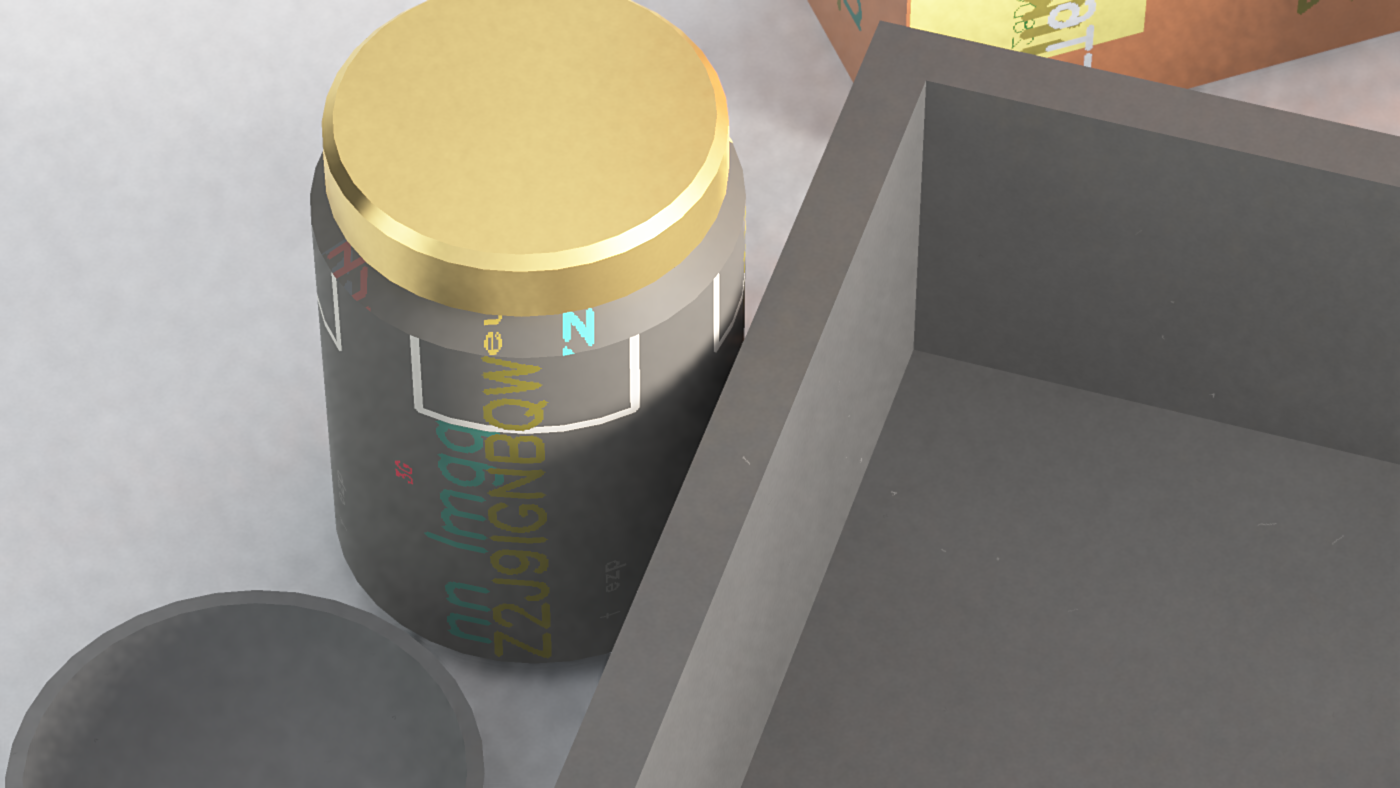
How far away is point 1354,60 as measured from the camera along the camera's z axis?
1.028 metres

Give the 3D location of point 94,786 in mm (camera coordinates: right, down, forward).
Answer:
(-105, 68, 893)

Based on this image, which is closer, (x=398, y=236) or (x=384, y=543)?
(x=398, y=236)

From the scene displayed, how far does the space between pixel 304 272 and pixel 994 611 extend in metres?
0.156

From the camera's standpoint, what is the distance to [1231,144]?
0.908 m

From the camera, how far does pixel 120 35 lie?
1033 mm

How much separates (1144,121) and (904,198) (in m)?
0.046

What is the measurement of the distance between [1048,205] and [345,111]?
0.459ft

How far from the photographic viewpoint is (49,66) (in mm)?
1027

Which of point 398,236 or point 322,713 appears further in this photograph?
point 322,713

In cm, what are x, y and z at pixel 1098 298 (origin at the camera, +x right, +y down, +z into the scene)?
(7.3, -1.8, 94.6)

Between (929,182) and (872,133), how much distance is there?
0.031m

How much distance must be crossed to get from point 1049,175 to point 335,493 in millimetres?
141

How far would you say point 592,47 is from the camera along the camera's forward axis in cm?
87.7

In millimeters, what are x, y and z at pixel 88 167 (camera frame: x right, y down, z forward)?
(-120, -45, 1008)

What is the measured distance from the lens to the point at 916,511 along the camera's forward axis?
3.102ft

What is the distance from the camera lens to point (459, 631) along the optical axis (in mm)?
915

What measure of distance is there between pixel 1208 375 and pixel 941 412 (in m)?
0.051

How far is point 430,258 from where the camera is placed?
2.782ft

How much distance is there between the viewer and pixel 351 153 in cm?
86.0
